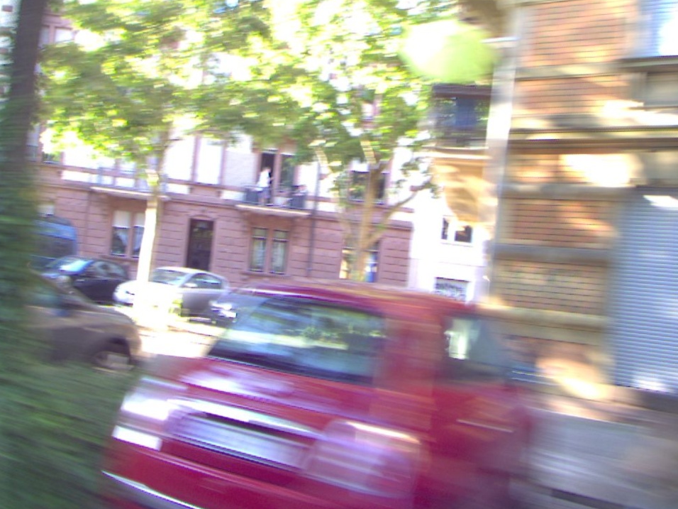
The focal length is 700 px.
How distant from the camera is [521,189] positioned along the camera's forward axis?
9766 millimetres

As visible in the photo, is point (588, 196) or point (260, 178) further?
point (260, 178)

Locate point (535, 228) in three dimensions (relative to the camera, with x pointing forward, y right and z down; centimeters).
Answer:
(972, 268, -33)

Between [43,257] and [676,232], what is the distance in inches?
304

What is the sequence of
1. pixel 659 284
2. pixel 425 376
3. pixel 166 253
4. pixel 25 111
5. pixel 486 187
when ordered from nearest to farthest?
pixel 425 376
pixel 25 111
pixel 659 284
pixel 486 187
pixel 166 253

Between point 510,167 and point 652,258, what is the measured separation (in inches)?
85.2

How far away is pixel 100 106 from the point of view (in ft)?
41.8

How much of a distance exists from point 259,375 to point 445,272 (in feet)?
99.9

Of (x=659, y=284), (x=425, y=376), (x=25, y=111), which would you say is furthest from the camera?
(x=659, y=284)

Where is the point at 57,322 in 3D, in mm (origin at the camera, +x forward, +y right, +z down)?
(6634, -2713, 635)

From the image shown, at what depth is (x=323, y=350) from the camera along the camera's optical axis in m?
4.00

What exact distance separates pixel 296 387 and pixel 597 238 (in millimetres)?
7238

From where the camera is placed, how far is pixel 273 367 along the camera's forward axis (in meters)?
3.16

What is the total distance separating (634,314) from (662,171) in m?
1.76

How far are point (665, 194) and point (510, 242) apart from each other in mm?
1997

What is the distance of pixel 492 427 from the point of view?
364 centimetres

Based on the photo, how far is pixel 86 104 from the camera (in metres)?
12.6

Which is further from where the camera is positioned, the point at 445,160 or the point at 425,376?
the point at 445,160

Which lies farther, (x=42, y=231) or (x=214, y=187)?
(x=214, y=187)

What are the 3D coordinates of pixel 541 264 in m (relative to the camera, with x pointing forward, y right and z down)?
(9.62, 2.74, 0.14)

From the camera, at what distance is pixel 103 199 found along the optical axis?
30645 mm

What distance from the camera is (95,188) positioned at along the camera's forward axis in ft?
99.3

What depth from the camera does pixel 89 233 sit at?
103ft
